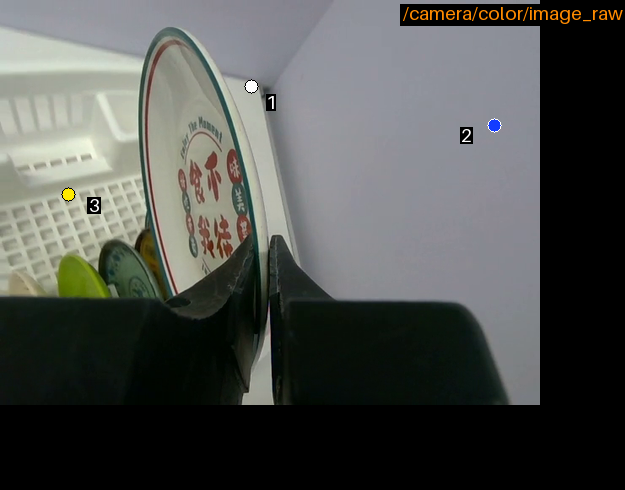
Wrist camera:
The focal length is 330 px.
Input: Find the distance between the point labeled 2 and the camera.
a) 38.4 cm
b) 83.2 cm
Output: a) 38.4 cm
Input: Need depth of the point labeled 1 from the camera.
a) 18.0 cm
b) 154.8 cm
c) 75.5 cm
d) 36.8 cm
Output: c) 75.5 cm
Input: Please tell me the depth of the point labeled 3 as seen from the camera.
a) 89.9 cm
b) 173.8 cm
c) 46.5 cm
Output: c) 46.5 cm
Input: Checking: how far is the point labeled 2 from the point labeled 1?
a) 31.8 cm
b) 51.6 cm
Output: b) 51.6 cm
